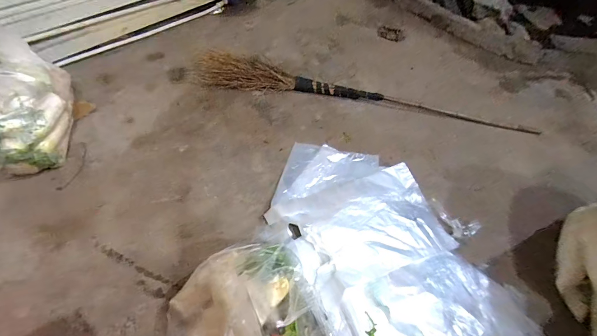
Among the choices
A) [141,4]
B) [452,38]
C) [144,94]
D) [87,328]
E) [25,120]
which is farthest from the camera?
[452,38]

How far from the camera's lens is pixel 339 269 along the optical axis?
2.758ft

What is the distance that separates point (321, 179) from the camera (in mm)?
1101

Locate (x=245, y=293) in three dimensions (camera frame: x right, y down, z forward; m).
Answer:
(-0.117, 0.279, 0.679)

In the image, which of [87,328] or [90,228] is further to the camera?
[90,228]

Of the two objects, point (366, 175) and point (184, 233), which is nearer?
point (184, 233)

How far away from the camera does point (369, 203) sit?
97.4 centimetres

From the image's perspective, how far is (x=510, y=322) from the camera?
0.80 m

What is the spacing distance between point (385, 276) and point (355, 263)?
0.09 m

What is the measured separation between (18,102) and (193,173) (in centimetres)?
53.1

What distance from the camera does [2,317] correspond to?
2.497 feet

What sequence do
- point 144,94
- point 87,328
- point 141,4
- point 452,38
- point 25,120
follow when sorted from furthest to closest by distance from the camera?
point 452,38
point 141,4
point 144,94
point 25,120
point 87,328

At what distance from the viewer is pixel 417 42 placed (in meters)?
1.61

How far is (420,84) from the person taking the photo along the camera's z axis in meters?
1.69

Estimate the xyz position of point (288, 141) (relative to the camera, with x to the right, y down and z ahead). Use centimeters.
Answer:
(-4.2, -10.8, 124.7)

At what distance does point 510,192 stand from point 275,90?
1092mm

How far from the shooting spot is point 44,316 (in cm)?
78.2

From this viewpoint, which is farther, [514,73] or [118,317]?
[514,73]

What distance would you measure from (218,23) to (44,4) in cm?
82.2

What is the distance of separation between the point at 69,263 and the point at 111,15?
1.17 m

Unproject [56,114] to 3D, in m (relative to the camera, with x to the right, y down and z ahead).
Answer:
(-0.793, -0.177, 0.999)

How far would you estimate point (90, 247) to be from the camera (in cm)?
91.3

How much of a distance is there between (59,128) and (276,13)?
141.5 cm
